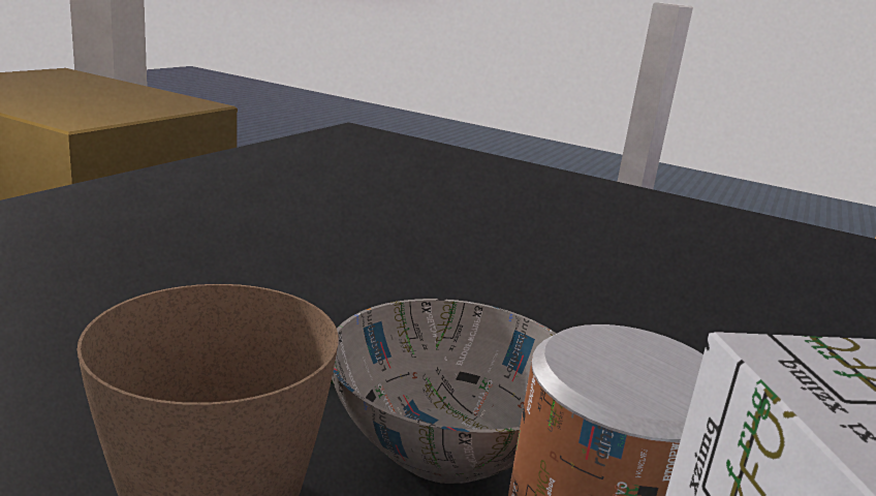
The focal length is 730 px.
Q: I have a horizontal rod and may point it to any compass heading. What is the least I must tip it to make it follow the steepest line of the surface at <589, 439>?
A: around 90°
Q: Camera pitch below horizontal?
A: around 21°
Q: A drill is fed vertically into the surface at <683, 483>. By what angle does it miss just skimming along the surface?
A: around 0°
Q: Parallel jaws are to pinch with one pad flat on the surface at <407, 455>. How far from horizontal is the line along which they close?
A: around 32°
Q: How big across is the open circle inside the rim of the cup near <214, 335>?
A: around 97mm
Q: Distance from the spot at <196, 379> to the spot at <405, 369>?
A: around 117mm
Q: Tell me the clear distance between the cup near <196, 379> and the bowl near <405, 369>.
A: around 9mm
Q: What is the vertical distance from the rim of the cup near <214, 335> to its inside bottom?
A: around 86mm
